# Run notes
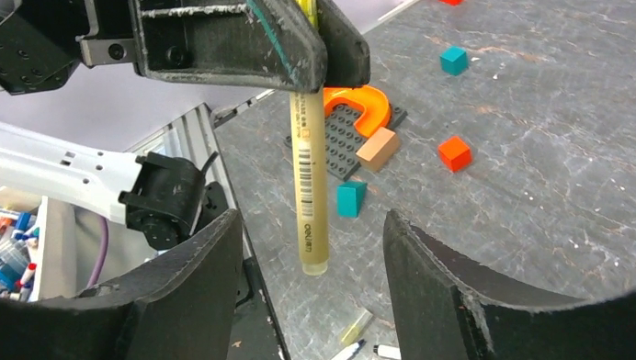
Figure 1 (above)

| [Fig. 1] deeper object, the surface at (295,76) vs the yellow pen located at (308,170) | The yellow pen located at (308,170) |
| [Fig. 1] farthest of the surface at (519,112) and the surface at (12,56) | The surface at (519,112) |
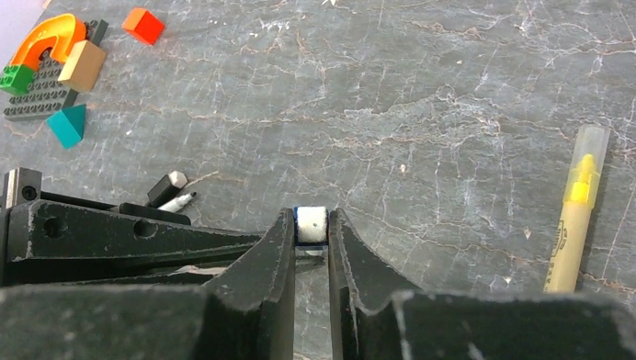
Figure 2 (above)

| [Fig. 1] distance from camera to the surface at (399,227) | 12.2 cm |
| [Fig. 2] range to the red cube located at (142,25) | 39.1 cm |
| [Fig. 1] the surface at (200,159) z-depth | 63.8 cm |
